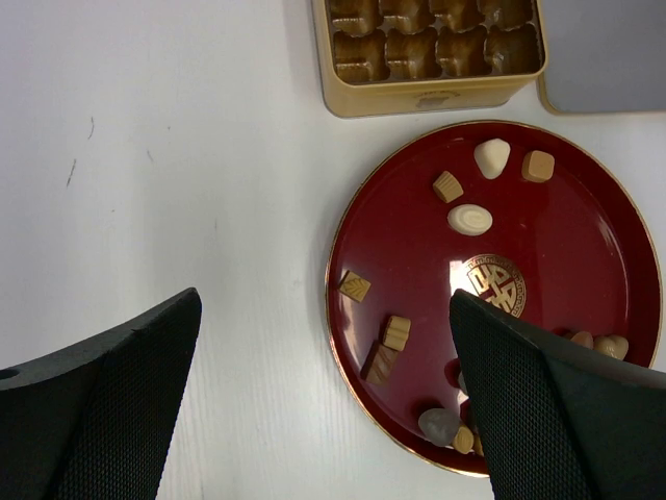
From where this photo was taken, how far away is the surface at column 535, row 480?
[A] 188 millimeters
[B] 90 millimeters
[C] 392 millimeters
[B]
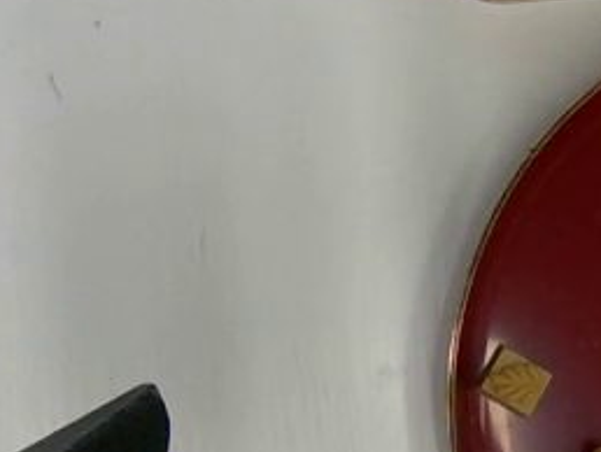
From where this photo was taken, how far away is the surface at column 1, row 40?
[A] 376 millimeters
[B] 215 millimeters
[A]
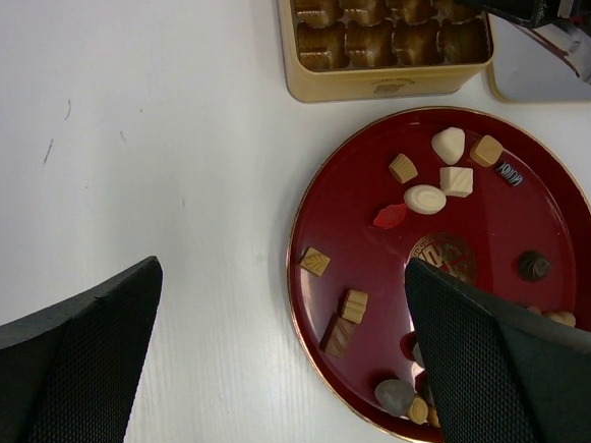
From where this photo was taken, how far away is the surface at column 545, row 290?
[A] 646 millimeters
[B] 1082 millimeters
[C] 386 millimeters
[C]
